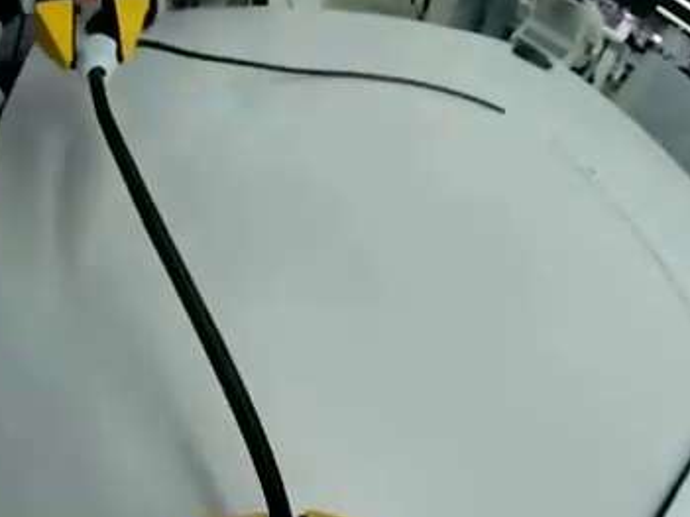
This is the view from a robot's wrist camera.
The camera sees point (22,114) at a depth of 27.7 centimeters.
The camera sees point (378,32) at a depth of 61.1 centimeters.
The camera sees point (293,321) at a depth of 19.7 centimeters.
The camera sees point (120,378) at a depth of 15.4 centimeters.
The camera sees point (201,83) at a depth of 35.4 centimeters.
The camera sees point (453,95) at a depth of 47.1 centimeters.
